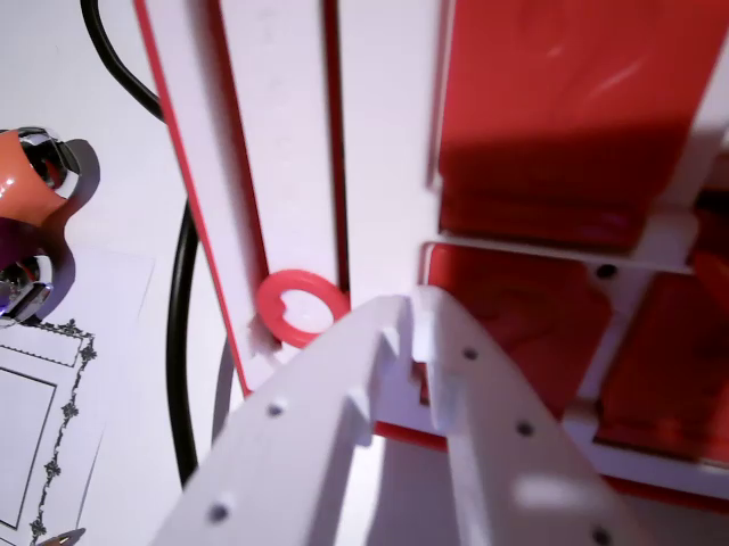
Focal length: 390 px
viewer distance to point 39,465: 4 inches.
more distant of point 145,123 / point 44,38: Point 44,38.
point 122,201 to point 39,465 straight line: 3 inches.
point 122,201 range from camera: 5 inches.
